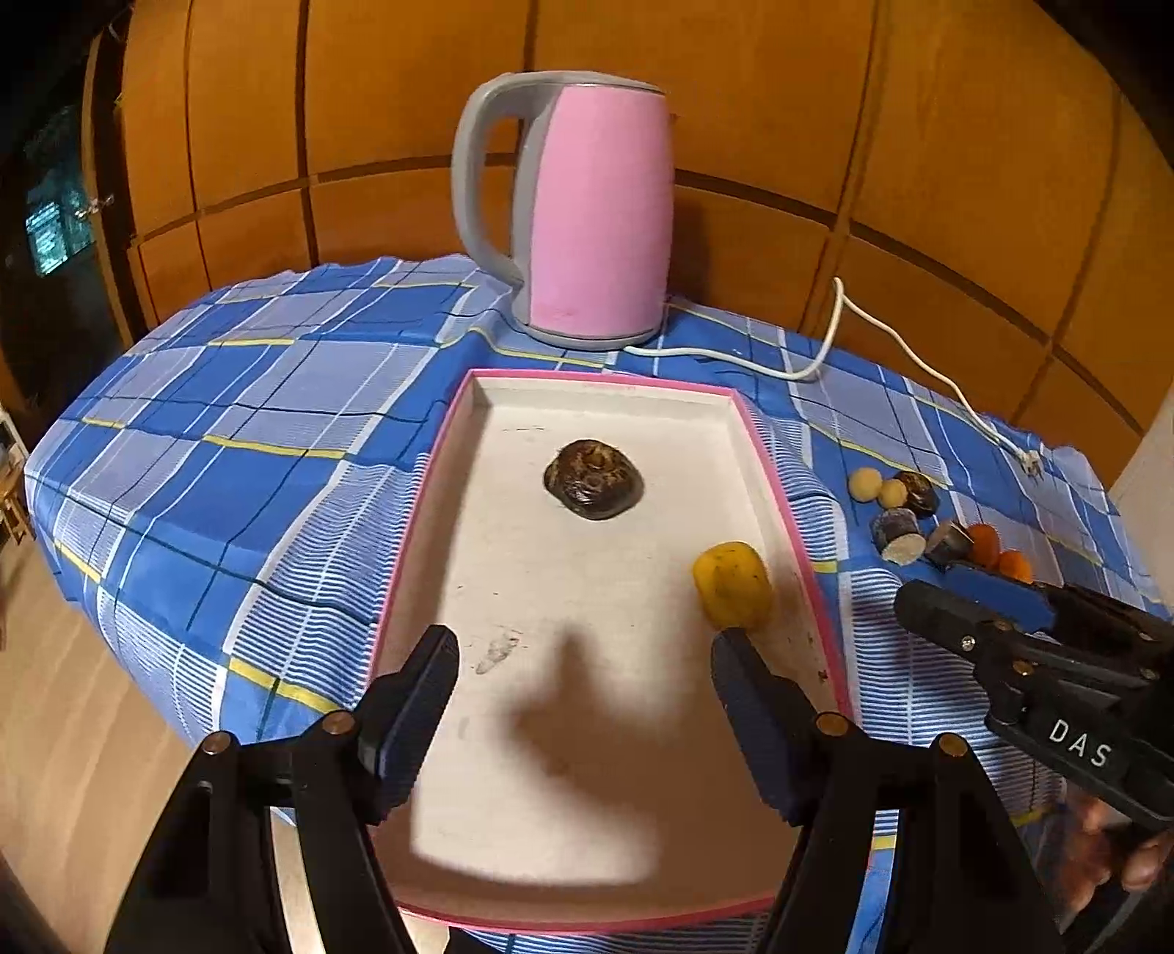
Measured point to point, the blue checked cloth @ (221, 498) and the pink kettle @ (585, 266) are 12.8 inches apart.
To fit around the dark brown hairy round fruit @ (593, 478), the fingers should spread 1.9 inches.
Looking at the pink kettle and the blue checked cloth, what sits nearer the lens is the blue checked cloth.
